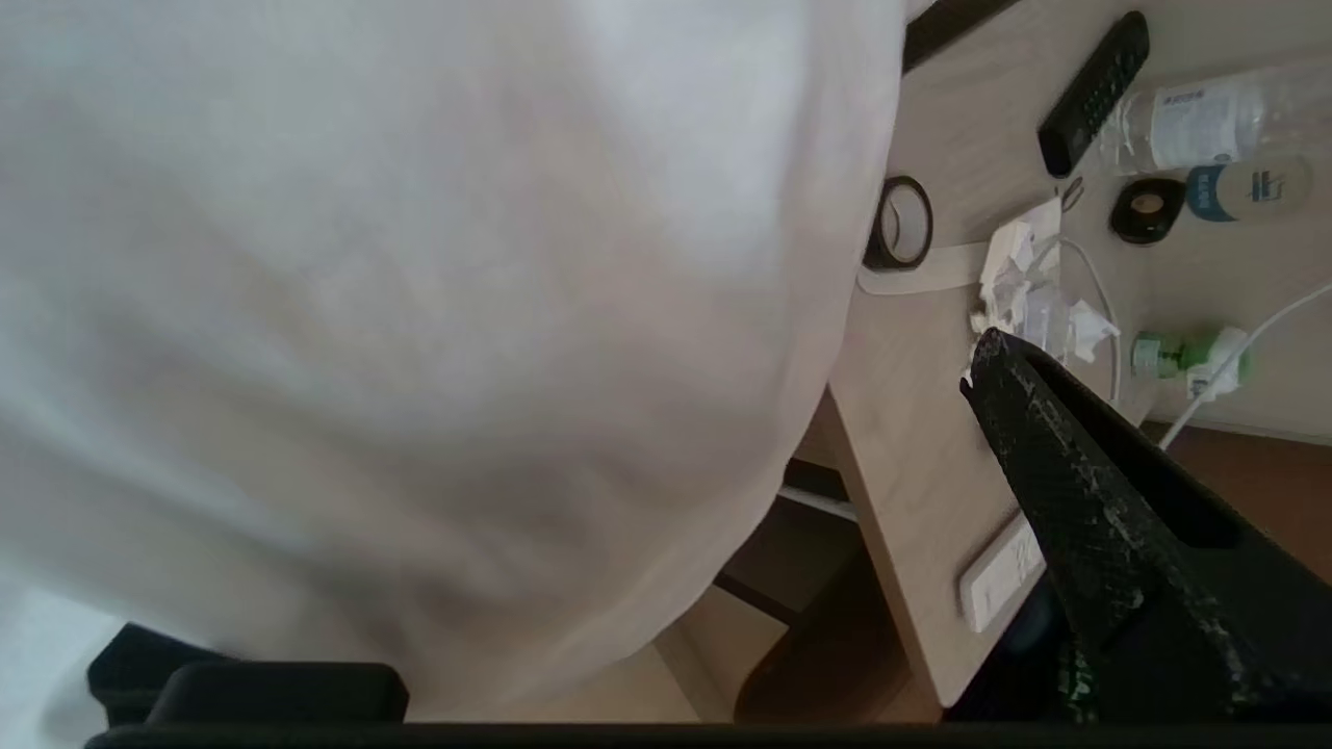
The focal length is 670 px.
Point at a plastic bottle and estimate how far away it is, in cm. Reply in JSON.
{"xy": [1232, 118], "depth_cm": 48.8}
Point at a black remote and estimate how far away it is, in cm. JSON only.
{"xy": [1070, 126], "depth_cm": 49.3}
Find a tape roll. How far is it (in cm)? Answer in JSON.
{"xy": [903, 216], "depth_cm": 38.6}
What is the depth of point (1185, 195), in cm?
61.1
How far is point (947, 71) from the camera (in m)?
0.416
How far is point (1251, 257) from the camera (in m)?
0.605
